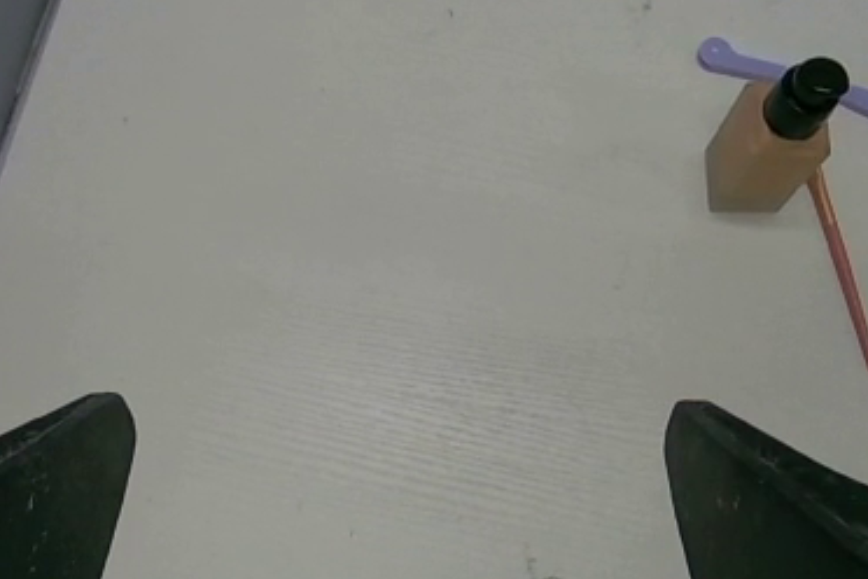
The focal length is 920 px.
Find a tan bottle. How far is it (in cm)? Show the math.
Location: (771, 143)
Opposite edges: (730, 109), (820, 163)
Apparent size = sqrt((820 - 730)^2 + (163 - 109)^2) = 105 px
Real size ≈ 4.1 cm
Depth = focal length * real size / apparent size = 920 * 4.1 / 105 = 35.9 cm
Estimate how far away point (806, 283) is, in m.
0.399
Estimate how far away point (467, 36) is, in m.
0.436
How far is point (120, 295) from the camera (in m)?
0.406
